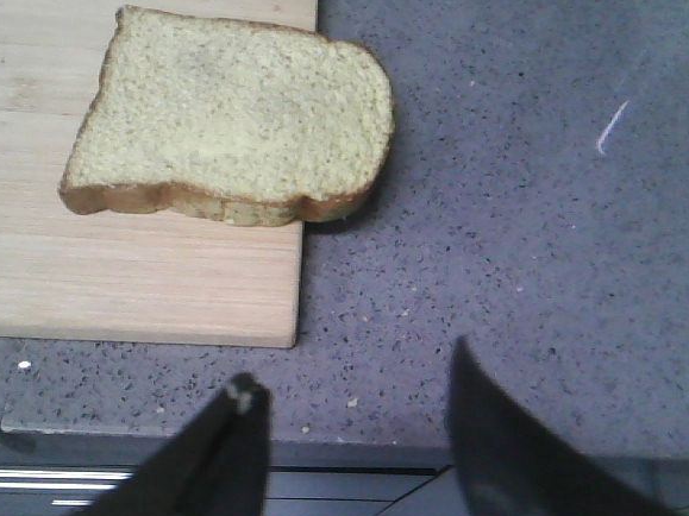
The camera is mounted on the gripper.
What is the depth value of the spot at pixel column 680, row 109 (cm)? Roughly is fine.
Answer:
The z-distance from the camera to the spot at pixel column 680, row 109 is 35 cm.
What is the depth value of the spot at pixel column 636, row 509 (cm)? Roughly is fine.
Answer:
The z-distance from the camera to the spot at pixel column 636, row 509 is 7 cm.
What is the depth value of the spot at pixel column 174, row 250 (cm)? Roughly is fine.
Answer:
The z-distance from the camera to the spot at pixel column 174, row 250 is 26 cm.
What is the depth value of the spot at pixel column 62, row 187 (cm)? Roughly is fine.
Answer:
The z-distance from the camera to the spot at pixel column 62, row 187 is 25 cm.
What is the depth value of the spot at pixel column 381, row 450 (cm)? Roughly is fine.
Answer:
The z-distance from the camera to the spot at pixel column 381, row 450 is 25 cm.
